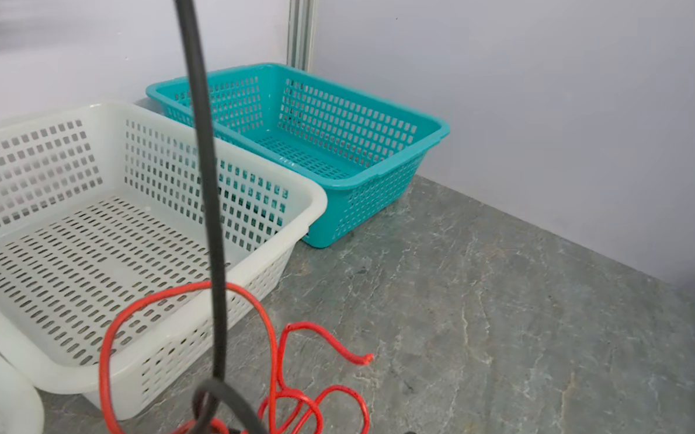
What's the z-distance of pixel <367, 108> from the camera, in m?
0.609
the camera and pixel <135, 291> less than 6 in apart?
No
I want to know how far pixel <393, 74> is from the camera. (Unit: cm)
70.9
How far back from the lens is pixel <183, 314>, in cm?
21.9
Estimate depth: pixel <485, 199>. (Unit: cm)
68.8
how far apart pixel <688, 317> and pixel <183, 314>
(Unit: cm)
53.2
